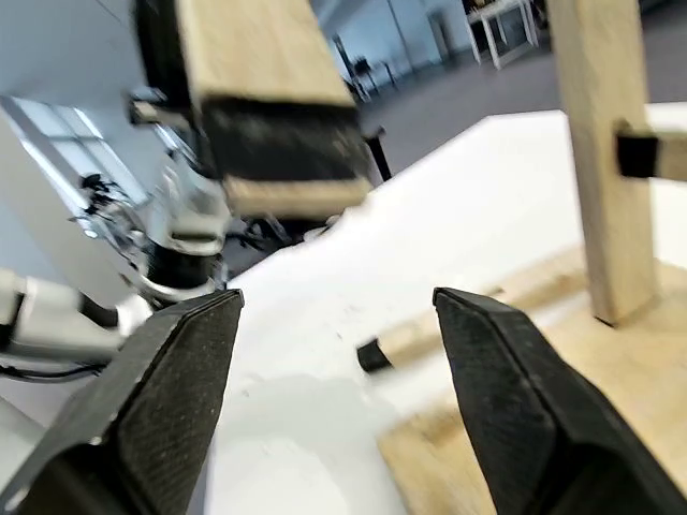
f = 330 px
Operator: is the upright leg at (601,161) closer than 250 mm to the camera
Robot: yes
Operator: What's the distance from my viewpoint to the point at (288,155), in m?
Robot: 0.120 m
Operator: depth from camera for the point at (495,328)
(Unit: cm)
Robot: 6.8 cm
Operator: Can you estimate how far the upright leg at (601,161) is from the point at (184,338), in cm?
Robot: 21.8 cm
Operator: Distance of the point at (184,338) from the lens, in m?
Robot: 0.068 m
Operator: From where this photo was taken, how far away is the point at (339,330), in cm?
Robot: 39.9 cm
